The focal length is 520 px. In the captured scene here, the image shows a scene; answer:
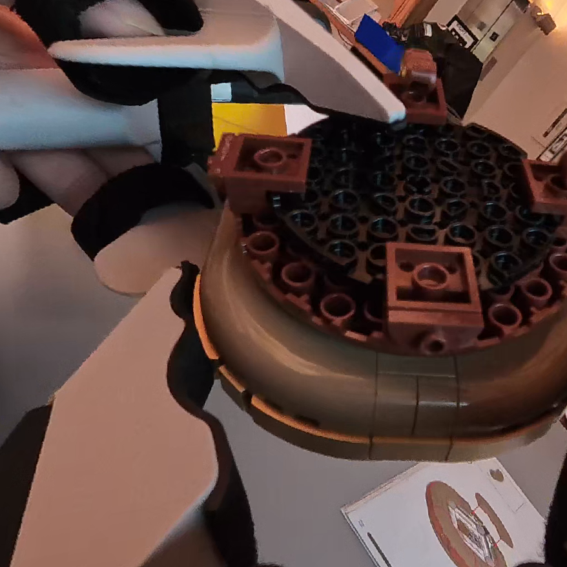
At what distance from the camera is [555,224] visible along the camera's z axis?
4.08 inches

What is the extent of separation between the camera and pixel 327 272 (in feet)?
0.341

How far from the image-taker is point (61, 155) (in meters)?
0.193

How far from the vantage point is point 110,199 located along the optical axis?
0.600 ft

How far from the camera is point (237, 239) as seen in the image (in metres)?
0.121

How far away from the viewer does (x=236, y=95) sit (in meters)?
0.257

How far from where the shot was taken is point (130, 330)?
10.9cm

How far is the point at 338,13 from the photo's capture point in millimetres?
2492

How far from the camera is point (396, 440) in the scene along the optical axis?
0.324 feet
